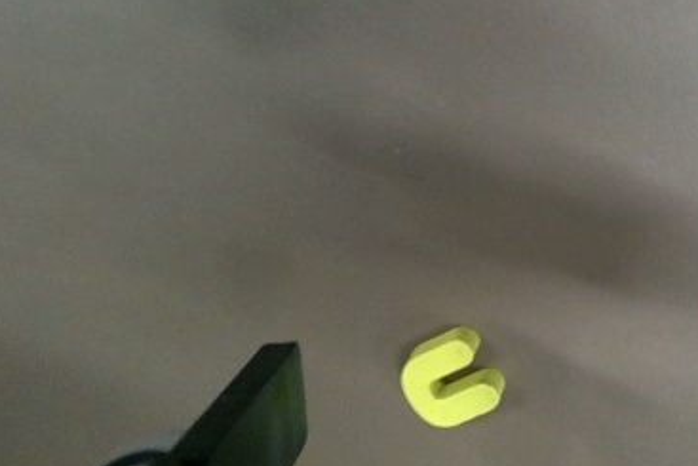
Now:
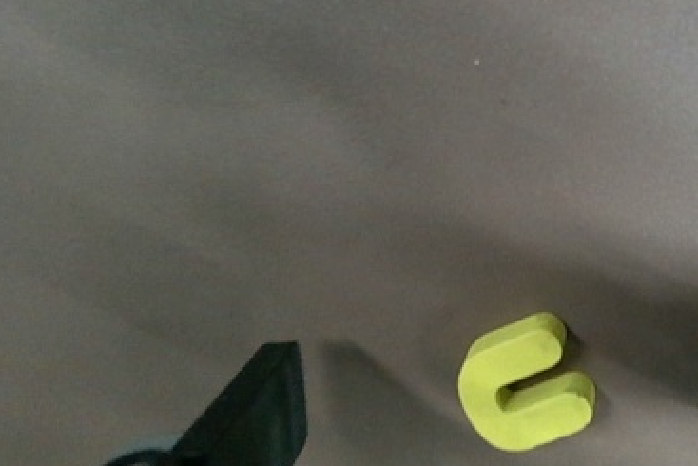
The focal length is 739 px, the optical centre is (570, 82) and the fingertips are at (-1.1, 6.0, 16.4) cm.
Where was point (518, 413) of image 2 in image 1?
[448, 399]
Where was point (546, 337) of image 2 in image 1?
[462, 345]
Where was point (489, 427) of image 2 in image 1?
[426, 409]
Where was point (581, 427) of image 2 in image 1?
[491, 407]
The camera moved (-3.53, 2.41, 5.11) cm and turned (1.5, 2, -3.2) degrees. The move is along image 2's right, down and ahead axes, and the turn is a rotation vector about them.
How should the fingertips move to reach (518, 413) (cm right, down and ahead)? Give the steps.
Match in image 1: (448, 399)
Lens distortion: small
Corrected for the turn = (448, 399) rotated by (-1.5, -2, 3.2) degrees = (401, 416)
Disparity in x = 401 - 518 = -117 px
Pixels from centre = 401 - 570 = -169 px
Depth = (focal length * move right - pixels from centre * move ahead) / disparity = (739 * (-3.53) - (-169) * 5.11) / (-117) = (-2608.67 - (-863.59)) / (-117) = -1745.08 / (-117) = 14.9 cm
Right of the camera = (x - centre x) * depth / focal length = (518 - 570) * 14.9 / 739 = -1.0 cm
Down from the camera = (y - centre y) * depth / focal length = (413 - 82) * 14.9 / 739 = 6.7 cm
Offset = (right, down, depth) - fingertips = (-1.0, 6.7, 14.9) - (-1.1, 6.0, 16.4) = (0.1, 0.7, -1.5) cm
If I closed now, would that point be between the fingertips? yes
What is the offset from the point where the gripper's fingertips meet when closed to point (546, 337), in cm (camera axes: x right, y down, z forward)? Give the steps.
Match in image 1: (462, 345)
Lens distortion: small
Corrected for the turn = (462, 345) rotated by (-1.5, -2, 3.2) degrees = (419, 361)
Disparity in x = 419 - 546 = -127 px
Pixels from centre = 419 - 570 = -151 px
Depth = (focal length * move right - pixels from centre * move ahead) / disparity = (739 * (-3.53) - (-151) * 5.11) / (-127) = (-2608.67 - (-771.61)) / (-127) = -1837.06 / (-127) = 14.5 cm
Right of the camera = (x - centre x) * depth / focal length = (546 - 570) * 14.5 / 739 = -0.5 cm
Down from the camera = (y - centre y) * depth / focal length = (337 - 82) * 14.5 / 739 = 5.0 cm
Offset = (right, down, depth) - fingertips = (-0.5, 5.0, 14.5) - (-1.1, 6.0, 16.4) = (0.6, -1.0, -1.9) cm
If I closed now, would that point be between the fingertips? maybe
